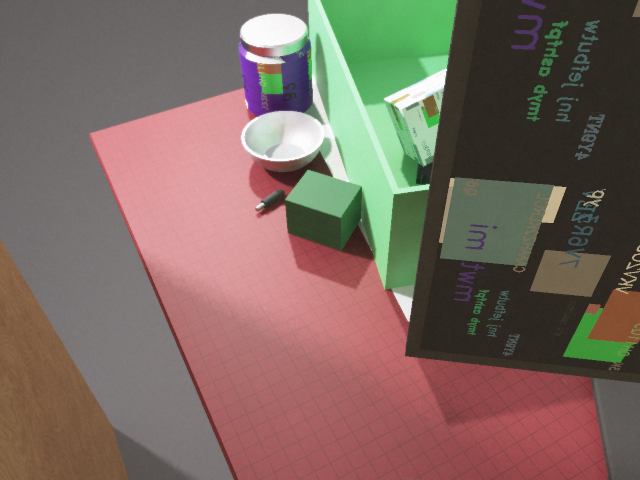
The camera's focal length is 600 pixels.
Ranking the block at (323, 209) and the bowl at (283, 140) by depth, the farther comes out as the bowl.
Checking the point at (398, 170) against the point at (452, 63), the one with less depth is the point at (452, 63).
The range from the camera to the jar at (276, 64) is 0.68 m.
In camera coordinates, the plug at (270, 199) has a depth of 0.63 m.
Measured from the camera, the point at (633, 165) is 0.27 m away.
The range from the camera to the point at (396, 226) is 0.50 m.
